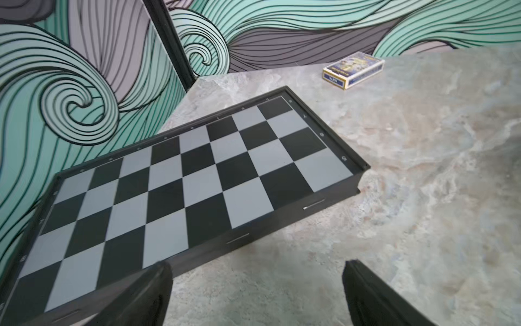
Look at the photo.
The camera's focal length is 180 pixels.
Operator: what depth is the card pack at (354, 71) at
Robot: 32.8cm.
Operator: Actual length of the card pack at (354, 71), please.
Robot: 9.5cm.
